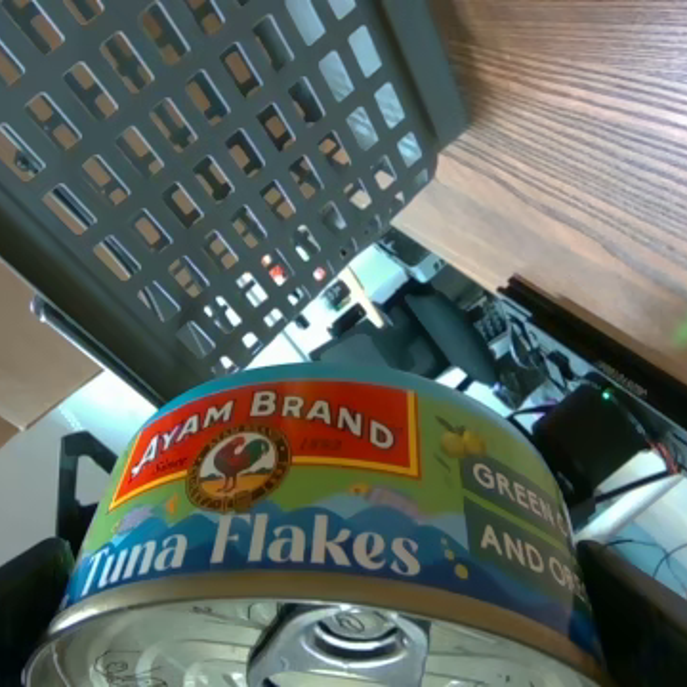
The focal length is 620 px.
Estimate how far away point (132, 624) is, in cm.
7.1
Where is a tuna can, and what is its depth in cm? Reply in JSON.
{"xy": [329, 544], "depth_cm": 6.6}
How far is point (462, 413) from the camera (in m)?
0.085
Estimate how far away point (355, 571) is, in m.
0.064
